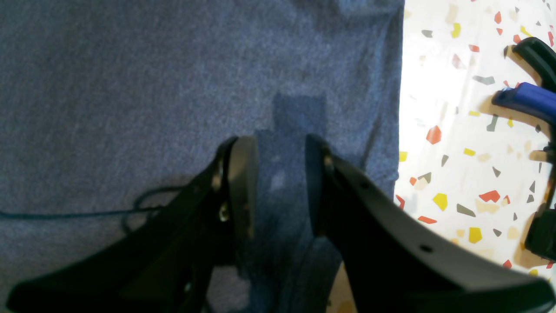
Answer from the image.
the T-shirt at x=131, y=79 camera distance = 160 millimeters.
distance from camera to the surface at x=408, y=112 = 197 millimeters.
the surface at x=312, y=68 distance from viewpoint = 177 millimeters.
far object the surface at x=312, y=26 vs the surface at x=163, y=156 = The surface at x=312, y=26.
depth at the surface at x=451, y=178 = 197 millimeters.
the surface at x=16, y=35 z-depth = 150 millimeters.
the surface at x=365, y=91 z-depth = 182 millimeters.
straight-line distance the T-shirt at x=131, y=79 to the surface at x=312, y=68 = 127 millimeters.
